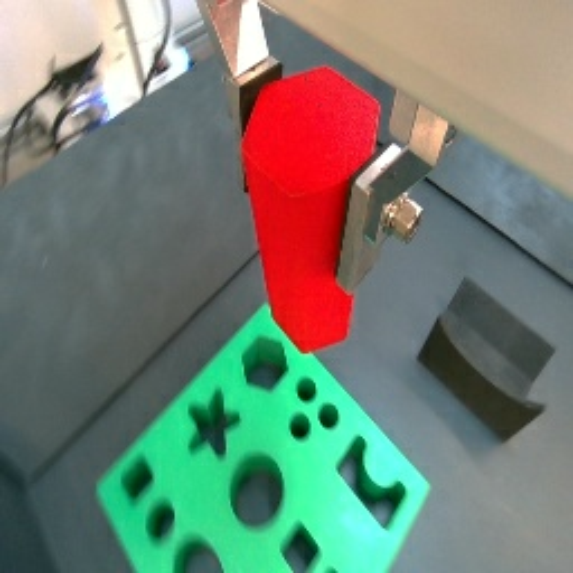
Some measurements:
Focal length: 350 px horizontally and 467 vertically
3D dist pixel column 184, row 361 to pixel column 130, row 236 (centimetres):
13.4
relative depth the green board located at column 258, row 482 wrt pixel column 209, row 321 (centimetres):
-9.6
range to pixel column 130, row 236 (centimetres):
41.9
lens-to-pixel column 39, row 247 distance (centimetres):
36.7
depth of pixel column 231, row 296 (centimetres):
49.4
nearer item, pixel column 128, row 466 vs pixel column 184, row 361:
pixel column 128, row 466
